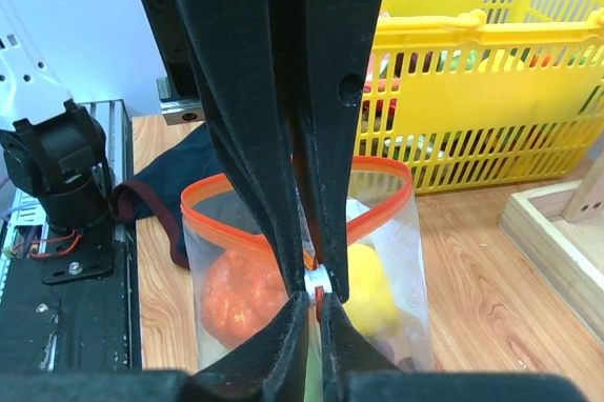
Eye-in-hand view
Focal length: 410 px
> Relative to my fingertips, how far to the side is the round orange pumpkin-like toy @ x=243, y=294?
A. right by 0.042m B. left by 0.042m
B. left by 0.042m
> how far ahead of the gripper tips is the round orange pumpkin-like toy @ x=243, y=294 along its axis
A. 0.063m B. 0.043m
B. 0.043m
